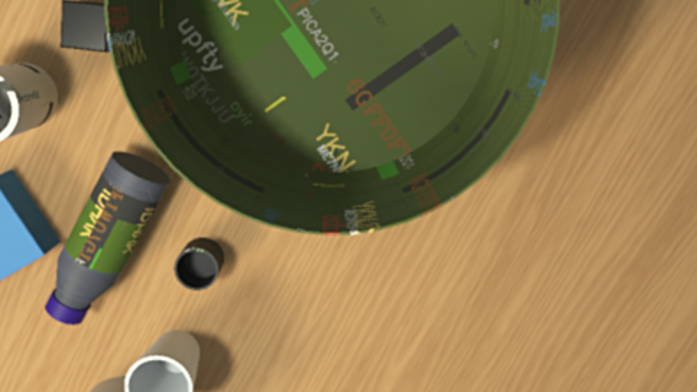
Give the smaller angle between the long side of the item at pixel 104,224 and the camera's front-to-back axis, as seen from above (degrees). 30
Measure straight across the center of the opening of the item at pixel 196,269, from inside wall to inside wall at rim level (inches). 1.1
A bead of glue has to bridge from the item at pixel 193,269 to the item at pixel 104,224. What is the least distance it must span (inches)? 1.2
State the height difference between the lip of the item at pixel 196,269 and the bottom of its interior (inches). 0.9
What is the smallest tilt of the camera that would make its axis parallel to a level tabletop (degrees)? 76
